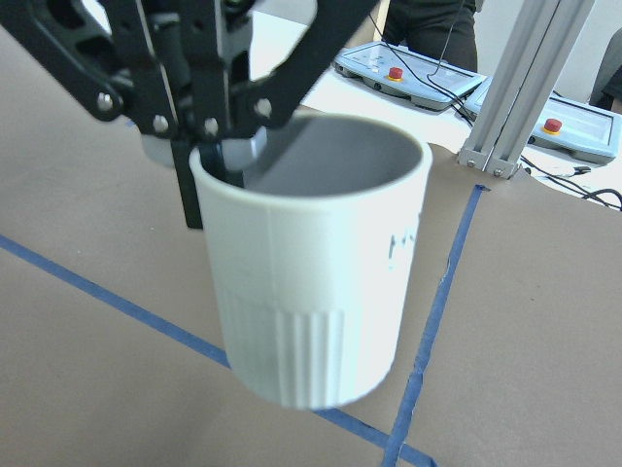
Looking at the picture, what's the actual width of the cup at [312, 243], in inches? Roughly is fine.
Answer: 3
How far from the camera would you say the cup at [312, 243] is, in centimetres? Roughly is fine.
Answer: 13
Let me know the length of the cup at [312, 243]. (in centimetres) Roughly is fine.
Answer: 12
